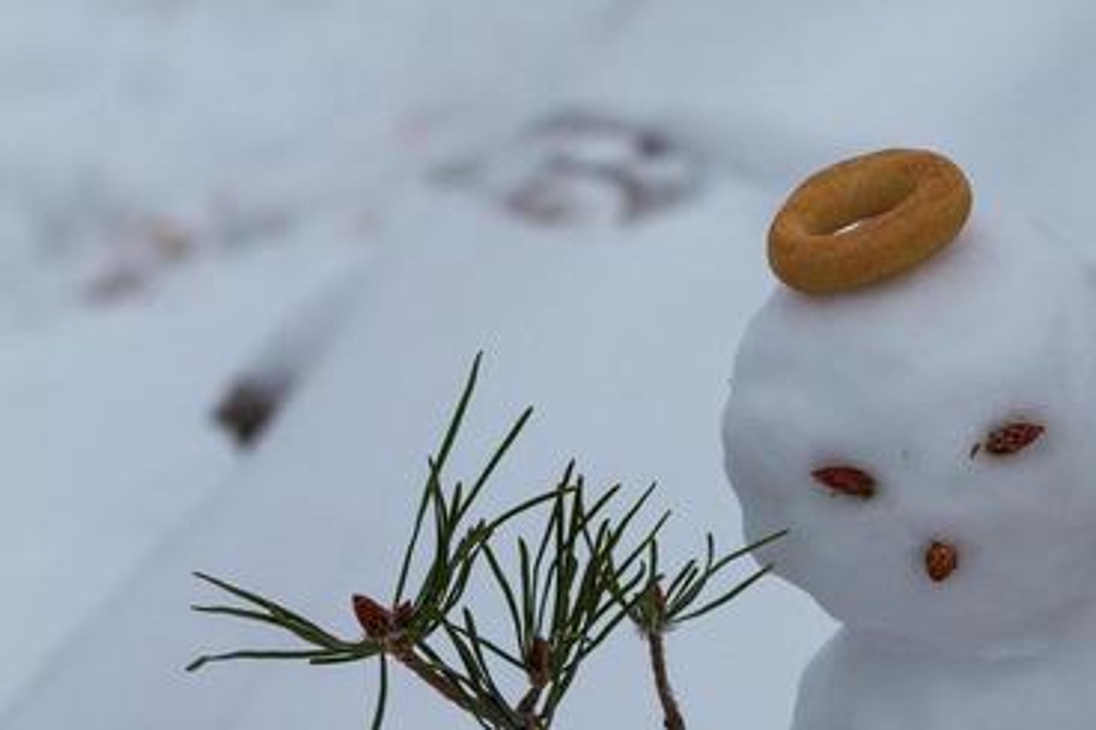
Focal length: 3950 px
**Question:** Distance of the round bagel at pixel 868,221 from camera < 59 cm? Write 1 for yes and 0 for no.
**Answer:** 0

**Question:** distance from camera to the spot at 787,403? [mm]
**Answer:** ~793 mm

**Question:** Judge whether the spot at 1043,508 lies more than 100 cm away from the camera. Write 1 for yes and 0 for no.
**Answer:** 0

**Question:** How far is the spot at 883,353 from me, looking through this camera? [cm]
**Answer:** ~78.7 cm

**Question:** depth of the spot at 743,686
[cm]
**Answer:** ~117.4 cm

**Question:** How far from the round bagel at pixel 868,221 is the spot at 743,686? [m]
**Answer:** ~0.398 m

